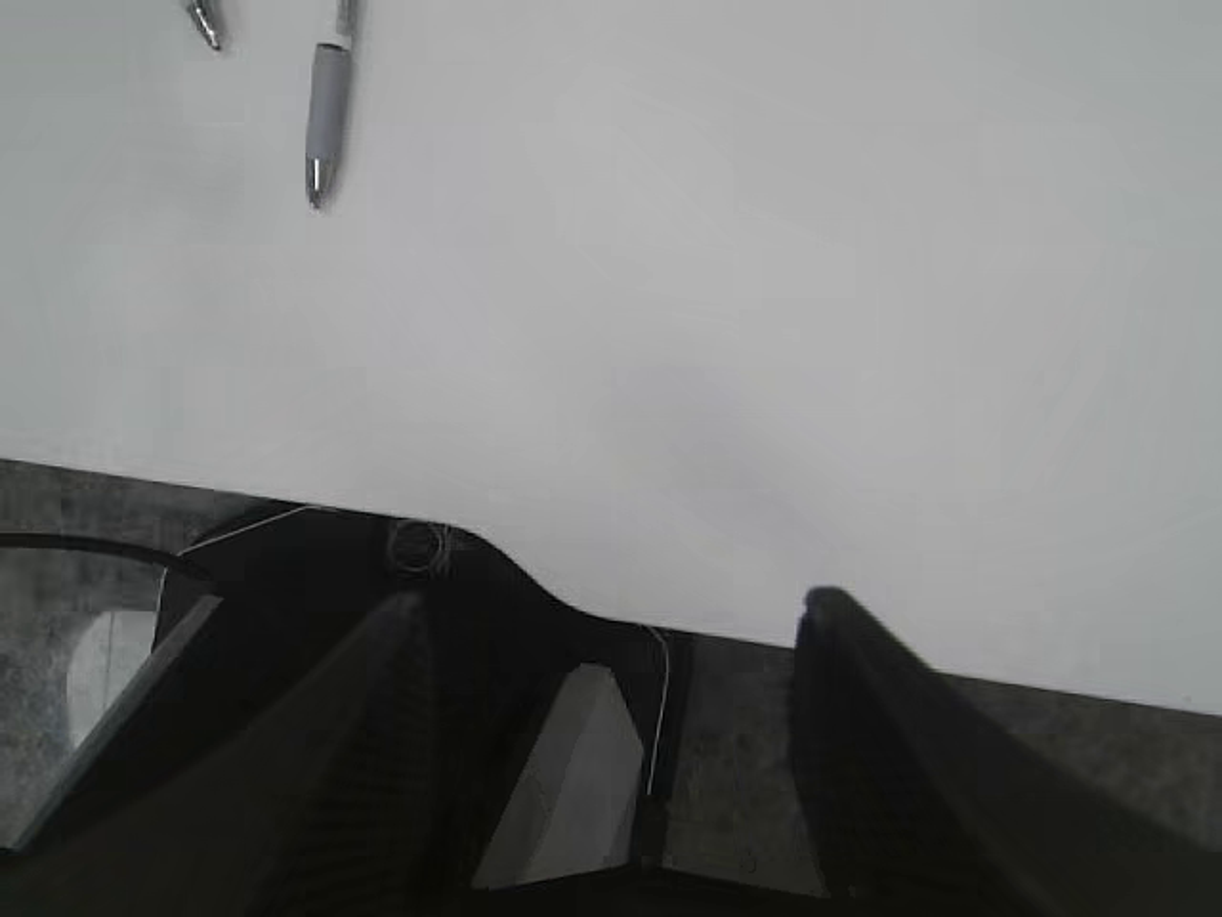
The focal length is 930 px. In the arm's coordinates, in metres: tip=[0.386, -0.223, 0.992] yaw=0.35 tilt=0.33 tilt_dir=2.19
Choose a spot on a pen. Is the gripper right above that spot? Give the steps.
Pen: pixel (333, 56)
Spot straight below the gripper: (647, 431)
Offset right in the picture ≈ -0.110 m
Offset up in the picture ≈ 0.130 m
Picture right, in the arm's axes = (cos(yaw), sin(yaw)) = (cos(0.35), sin(0.35)) = (0.939, 0.343)
Picture up, in the arm's axes = (-sin(yaw), cos(yaw)) = (-0.343, 0.939)
Move = offset right * picture right + offset up * picture up = -0.110 * (0.939, 0.343) + 0.130 * (-0.343, 0.939) = (-0.148, 0.084) m
Target = tip + move = (0.386, -0.223) + (-0.148, 0.084) = (0.238, -0.139) m
Distance to move = sqrt((-0.148)^2 + 0.084^2) = 0.170 m
Lined up (within 0.02 m)? 0.170 >= 0.02, so no
